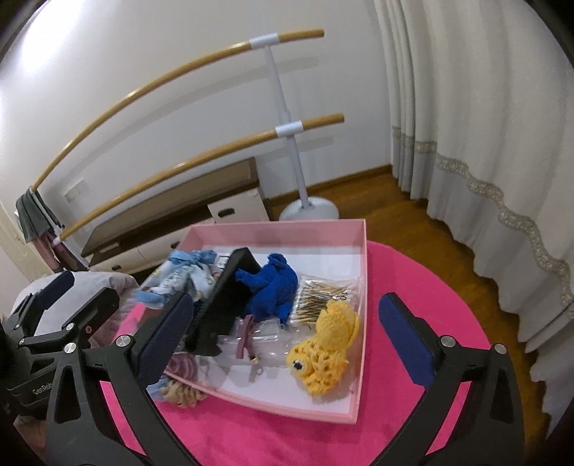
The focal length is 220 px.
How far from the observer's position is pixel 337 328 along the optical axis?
167mm

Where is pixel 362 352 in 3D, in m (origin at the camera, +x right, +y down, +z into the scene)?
(0.067, 0.105, 0.163)

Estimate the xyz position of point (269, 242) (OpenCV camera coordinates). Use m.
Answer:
(-0.022, 0.016, 0.335)

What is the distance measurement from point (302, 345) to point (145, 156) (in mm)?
1483

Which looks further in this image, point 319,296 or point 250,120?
point 250,120

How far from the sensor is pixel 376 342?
204 millimetres

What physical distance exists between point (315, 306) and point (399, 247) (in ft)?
3.478

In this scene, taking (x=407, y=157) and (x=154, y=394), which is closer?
(x=154, y=394)

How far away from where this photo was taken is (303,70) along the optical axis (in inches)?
41.60

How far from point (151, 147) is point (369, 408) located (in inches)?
60.74

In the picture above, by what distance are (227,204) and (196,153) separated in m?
0.439

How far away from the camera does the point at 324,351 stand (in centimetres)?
16.9

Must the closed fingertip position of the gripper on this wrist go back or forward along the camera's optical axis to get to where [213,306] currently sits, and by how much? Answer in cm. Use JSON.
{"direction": "forward", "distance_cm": 9.0}

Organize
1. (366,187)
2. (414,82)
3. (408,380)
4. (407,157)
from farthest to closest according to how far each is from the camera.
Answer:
(366,187)
(407,157)
(414,82)
(408,380)

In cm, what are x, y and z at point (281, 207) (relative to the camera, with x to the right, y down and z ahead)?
(-1.9, -17.1, 157.5)

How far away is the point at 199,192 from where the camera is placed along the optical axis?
1.182 m

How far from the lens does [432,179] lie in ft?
3.337

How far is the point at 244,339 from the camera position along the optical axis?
20.5 centimetres

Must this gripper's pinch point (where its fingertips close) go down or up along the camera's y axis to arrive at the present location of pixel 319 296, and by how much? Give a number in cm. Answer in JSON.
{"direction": "down", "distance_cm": 3.4}

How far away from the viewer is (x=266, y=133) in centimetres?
97.3

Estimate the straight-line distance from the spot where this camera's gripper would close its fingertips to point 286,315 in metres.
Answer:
0.118

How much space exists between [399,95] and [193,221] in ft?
4.747

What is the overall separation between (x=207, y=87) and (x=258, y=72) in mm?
307

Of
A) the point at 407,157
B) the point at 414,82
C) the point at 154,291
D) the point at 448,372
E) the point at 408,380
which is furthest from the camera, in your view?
the point at 407,157

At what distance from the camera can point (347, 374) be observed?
18.4cm

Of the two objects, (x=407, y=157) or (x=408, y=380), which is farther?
(x=407, y=157)

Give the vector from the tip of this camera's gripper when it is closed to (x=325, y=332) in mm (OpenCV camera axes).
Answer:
(32, 47, 37)
